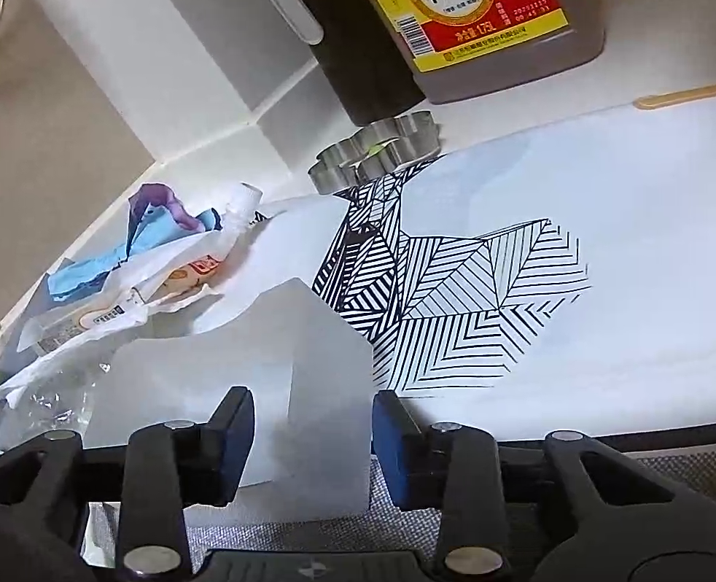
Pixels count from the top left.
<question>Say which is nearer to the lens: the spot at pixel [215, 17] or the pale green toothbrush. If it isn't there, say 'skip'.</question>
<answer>skip</answer>
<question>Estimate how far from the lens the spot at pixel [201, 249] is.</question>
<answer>about 29.0 cm</answer>
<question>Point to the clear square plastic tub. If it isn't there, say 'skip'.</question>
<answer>skip</answer>
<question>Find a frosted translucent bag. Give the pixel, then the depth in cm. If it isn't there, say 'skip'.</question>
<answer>[291, 363], 15.9 cm</answer>
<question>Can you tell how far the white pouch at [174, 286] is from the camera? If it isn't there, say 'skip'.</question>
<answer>about 29.2 cm</answer>
